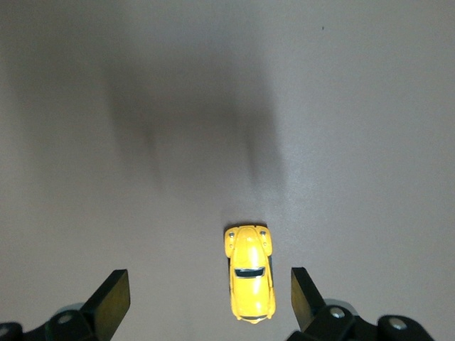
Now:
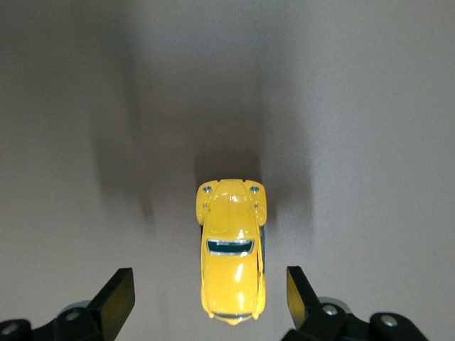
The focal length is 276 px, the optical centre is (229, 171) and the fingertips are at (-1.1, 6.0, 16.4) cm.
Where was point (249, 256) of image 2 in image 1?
[263, 277]
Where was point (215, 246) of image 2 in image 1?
[239, 272]
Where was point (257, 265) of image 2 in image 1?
[268, 282]
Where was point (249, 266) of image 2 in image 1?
[262, 283]
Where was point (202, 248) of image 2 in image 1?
[231, 274]
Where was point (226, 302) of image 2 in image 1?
[248, 309]
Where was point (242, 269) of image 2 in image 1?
[258, 286]
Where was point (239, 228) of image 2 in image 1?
[254, 259]
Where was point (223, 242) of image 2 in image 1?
[245, 269]
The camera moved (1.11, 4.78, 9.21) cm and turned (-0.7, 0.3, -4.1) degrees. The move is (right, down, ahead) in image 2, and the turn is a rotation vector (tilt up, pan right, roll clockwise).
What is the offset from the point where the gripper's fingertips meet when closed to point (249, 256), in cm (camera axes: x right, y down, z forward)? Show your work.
Same point in image 1: (263, 277)
Lens distortion: small, but the parallax is too slight for a reliable depth
Estimated depth ~ 15.0 cm
Right of the camera = (x - centre x) * depth / focal length = (249 - 229) * 15.0 / 276 = 1.1 cm
Down from the camera = (y - centre y) * depth / focal length = (256 - 171) * 15.0 / 276 = 4.6 cm
From the fingertips = (right, down, depth) - fingertips = (1.1, 4.6, 15.0) - (-1.1, 6.0, 16.4) = (2.2, -1.4, -1.4) cm
Between the fingers? maybe
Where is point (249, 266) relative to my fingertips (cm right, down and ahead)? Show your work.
Same point in image 1: (262, 283)
Lens distortion: small, but the parallax is too slight for a reliable depth
Estimated depth ~ 15.1 cm
Right of the camera = (x - centre x) * depth / focal length = (249 - 229) * 15.1 / 276 = 1.1 cm
Down from the camera = (y - centre y) * depth / focal length = (266 - 171) * 15.1 / 276 = 5.2 cm
From the fingertips = (right, down, depth) - fingertips = (1.1, 5.2, 15.1) - (-1.1, 6.0, 16.4) = (2.2, -0.8, -1.3) cm
Between the fingers? maybe
